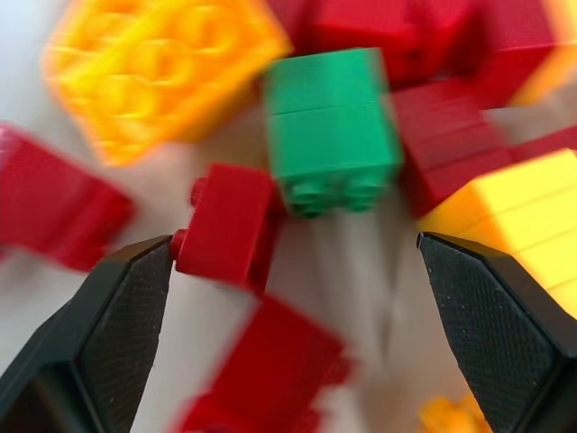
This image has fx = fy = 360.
### In this picture, how far from the camera is the small red brick near (226,226)?
Approx. 95 millimeters.

### Can you tell how far the spot at (292,202) is from the camera?
Approx. 103 millimeters.

### The spot at (548,162) is how far from the camera?
Approx. 91 millimeters.

### Between the spot at (195,48) and the spot at (427,82), how much farther out is the latter?
Approx. 25 millimeters.

### How far is the spot at (535,213) from the small red brick near (226,226)?
Approx. 79 millimeters.

### How far away from the viewer does the spot at (535,213) sit?
Approx. 88 millimeters.

### what depth is the spot at (548,213) at
Approx. 88 millimeters.

